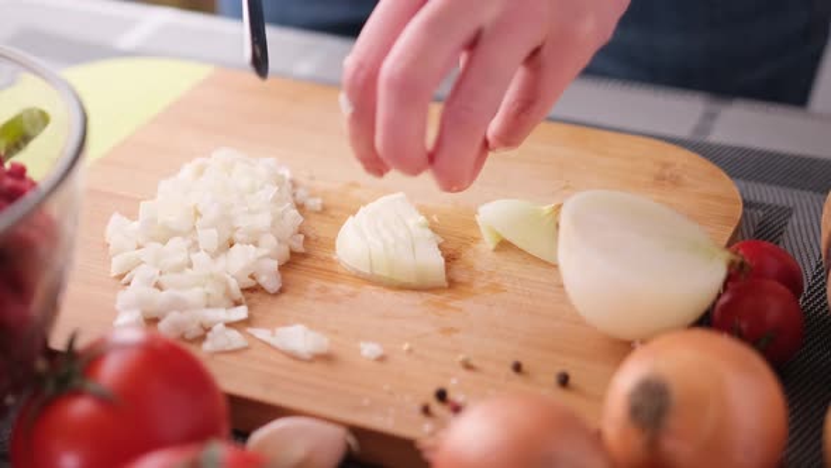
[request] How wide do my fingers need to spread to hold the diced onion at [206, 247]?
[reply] I'd estimate 10.5 centimetres.
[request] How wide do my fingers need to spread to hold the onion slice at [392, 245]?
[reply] I'd estimate 5.3 centimetres.
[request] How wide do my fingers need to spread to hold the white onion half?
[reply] I'd estimate 7.1 centimetres.
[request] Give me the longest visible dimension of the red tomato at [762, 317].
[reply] I'd put the red tomato at [762, 317] at 3.9 centimetres.
